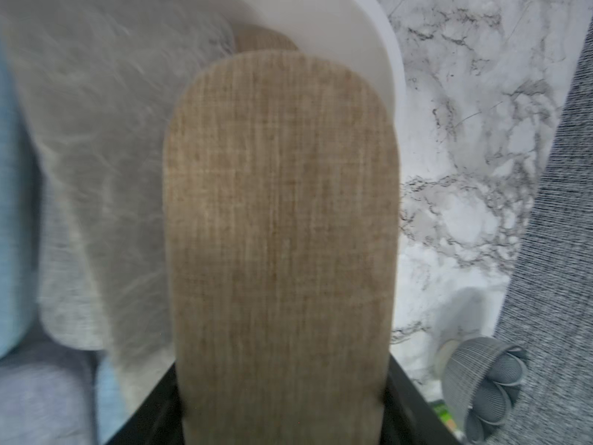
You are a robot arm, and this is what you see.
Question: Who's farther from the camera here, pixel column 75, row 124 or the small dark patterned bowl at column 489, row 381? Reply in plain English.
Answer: Looks like the small dark patterned bowl at column 489, row 381.

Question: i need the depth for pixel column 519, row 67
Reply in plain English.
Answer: Depth: 29.0 centimetres.

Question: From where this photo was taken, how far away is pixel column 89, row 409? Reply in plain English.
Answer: About 13.4 centimetres.

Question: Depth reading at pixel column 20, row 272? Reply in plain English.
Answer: Its depth is about 10.1 centimetres.

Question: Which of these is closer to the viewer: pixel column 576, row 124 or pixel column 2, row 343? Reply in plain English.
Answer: Pretty sure it's pixel column 2, row 343.

